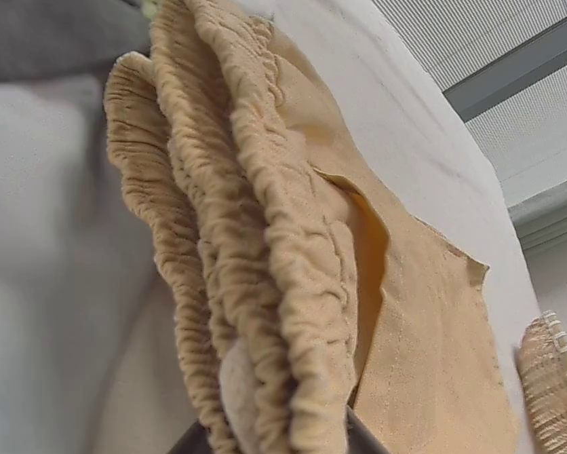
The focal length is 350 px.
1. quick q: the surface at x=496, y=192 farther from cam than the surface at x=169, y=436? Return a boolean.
True
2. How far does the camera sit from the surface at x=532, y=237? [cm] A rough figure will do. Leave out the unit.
168
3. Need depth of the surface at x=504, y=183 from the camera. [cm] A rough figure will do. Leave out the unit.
159
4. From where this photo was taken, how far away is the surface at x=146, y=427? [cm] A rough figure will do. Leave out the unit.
11
